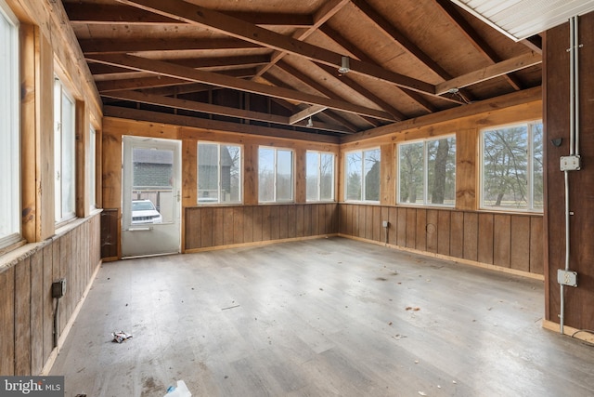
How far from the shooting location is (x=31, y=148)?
1703 mm

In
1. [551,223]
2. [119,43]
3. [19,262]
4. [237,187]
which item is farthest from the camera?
[237,187]

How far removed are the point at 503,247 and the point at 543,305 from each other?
55.1 inches

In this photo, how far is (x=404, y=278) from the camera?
392 centimetres

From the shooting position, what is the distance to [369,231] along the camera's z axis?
6473 mm

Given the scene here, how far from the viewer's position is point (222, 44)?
357 centimetres

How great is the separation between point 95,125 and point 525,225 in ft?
21.6

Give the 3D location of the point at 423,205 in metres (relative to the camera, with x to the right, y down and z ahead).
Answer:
(2.45, 0.13, 5.41)

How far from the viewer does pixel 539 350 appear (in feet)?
7.07

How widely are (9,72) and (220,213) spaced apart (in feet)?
13.9

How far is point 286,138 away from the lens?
649 cm

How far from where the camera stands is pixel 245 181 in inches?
236

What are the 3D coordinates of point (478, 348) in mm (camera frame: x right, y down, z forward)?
(1426, 1174, 2193)

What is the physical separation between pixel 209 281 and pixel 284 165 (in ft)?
11.6

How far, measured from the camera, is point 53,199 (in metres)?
2.06

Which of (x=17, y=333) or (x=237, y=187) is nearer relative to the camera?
(x=17, y=333)

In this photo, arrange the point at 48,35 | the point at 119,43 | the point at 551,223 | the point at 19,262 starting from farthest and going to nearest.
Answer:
the point at 119,43 → the point at 551,223 → the point at 48,35 → the point at 19,262

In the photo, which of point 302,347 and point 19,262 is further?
point 302,347

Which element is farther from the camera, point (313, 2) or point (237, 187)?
point (237, 187)

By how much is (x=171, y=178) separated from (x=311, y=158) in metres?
3.33

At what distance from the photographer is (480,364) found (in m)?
1.98

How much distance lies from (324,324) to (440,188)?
3791 mm

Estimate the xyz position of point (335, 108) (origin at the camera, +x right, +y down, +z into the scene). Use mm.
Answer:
(671, -1567, 4859)
